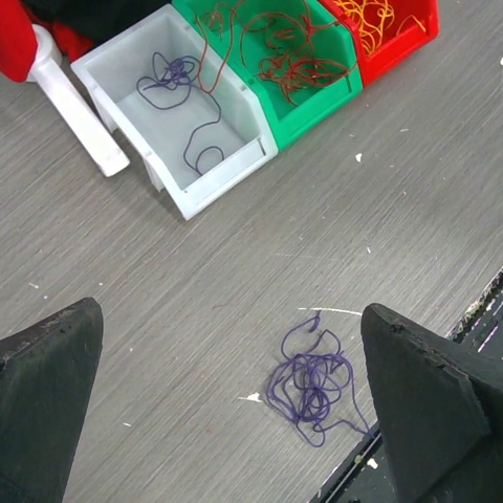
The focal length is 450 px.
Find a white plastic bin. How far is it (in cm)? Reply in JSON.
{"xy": [109, 70], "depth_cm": 45.9}
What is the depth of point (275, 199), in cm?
48.6
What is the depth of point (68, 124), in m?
0.483
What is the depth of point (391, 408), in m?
0.120
